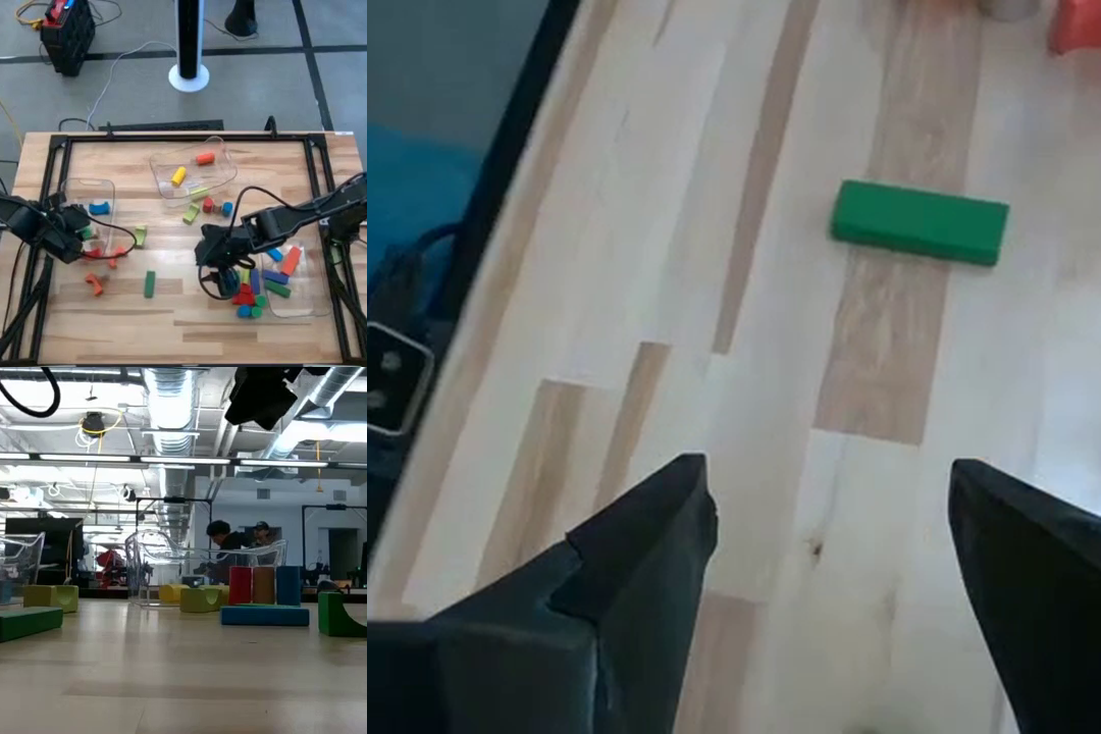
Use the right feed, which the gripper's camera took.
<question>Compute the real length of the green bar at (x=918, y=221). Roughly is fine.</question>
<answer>74 millimetres</answer>
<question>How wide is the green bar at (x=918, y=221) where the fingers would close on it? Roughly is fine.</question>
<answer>28 millimetres</answer>
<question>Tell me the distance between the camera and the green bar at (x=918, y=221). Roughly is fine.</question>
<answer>286 millimetres</answer>
